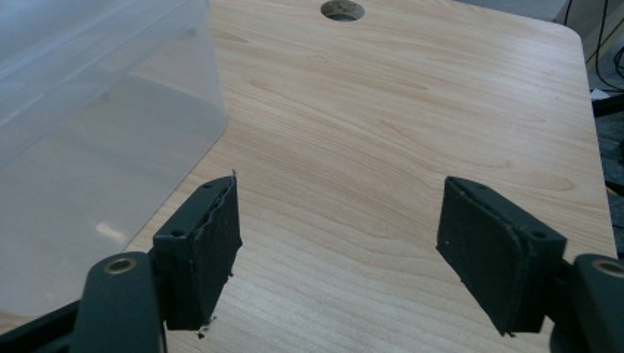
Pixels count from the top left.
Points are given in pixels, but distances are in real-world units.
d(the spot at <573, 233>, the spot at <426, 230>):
94mm.
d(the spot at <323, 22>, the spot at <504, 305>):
332mm.
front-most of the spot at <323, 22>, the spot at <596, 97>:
The spot at <323, 22>.
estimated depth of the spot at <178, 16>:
153mm.
